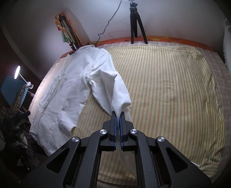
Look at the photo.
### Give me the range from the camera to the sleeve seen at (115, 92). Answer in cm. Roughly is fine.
14 cm.

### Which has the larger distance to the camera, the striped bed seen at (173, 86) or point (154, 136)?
The striped bed seen at (173, 86).

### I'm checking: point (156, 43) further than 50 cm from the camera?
No.

